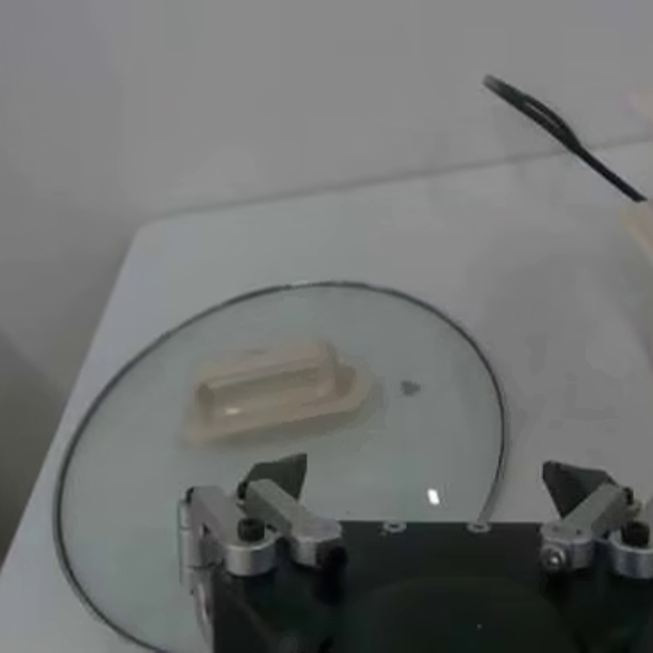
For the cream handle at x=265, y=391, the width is 1.8 inches.
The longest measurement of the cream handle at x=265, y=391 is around 4.0 inches.
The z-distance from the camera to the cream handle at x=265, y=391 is 13.3 inches.
